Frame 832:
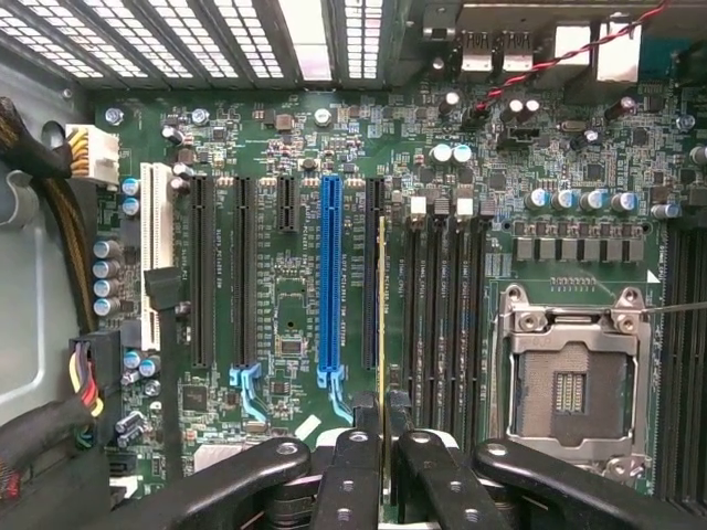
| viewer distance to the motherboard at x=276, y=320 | 21.2 centimetres |
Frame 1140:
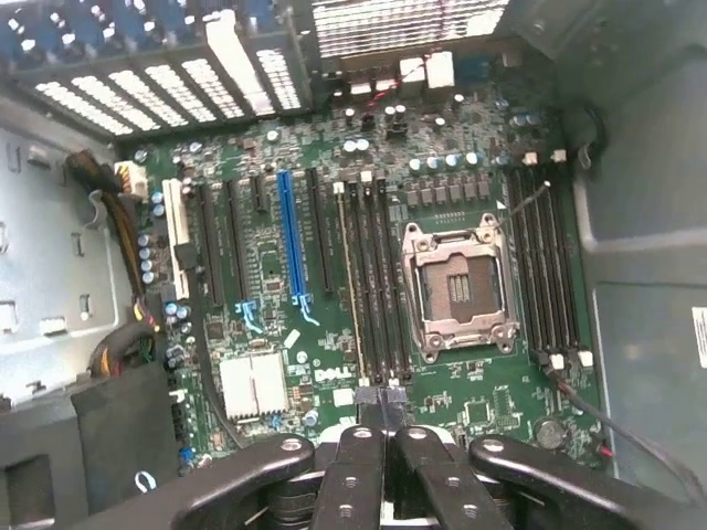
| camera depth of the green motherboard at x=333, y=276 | 32.1 centimetres |
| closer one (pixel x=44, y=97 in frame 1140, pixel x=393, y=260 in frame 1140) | pixel x=44, y=97 in frame 1140 |
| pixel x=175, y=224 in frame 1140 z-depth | 31.1 centimetres |
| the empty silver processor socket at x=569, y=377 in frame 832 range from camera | 20.9 centimetres |
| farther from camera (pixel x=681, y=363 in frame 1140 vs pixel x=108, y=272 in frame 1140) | pixel x=108, y=272 in frame 1140 |
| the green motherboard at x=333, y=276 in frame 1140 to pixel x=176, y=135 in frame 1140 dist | 15.9 centimetres |
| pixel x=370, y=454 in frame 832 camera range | 10.0 centimetres |
